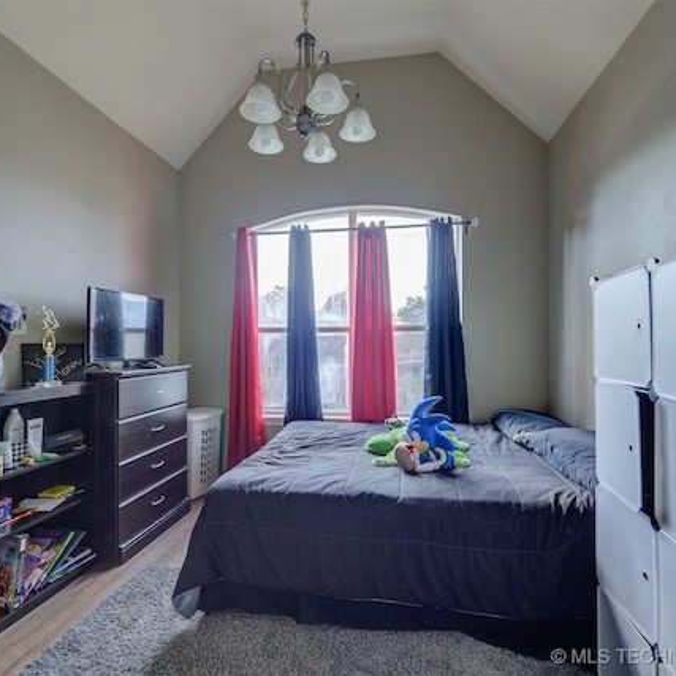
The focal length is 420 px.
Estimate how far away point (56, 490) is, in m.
2.262
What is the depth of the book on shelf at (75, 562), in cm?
227.9
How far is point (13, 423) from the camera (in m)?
2.006
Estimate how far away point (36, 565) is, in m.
2.051
